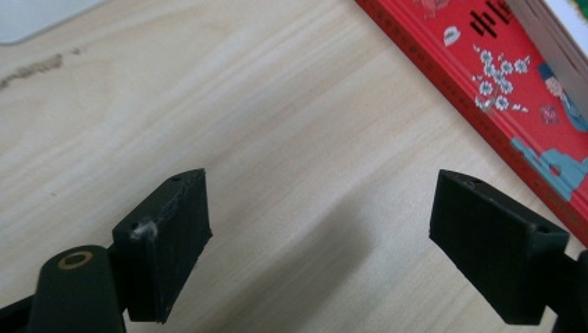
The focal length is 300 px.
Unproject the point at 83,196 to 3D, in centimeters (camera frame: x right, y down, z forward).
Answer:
(-7.9, 1.1, 11.2)

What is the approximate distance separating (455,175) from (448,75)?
76 millimetres

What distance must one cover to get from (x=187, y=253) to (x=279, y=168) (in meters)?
0.057

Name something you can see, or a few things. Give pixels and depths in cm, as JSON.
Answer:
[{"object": "red book", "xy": [512, 89], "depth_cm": 14.6}]

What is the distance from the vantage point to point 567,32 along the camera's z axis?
0.143 metres

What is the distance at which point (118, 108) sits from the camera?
0.122 meters

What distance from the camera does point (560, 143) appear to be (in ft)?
0.470

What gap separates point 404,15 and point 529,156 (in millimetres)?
88

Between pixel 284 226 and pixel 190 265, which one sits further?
pixel 284 226

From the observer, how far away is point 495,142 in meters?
0.145

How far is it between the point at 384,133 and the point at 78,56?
5.36 inches

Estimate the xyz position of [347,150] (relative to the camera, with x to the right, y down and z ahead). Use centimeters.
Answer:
(2.4, -0.7, 13.4)

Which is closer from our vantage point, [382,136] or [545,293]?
[545,293]

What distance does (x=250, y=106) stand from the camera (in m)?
0.132

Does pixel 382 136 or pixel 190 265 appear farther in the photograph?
pixel 382 136

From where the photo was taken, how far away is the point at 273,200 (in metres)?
0.123

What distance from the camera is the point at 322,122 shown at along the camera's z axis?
0.136 metres

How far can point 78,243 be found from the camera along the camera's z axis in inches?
4.24
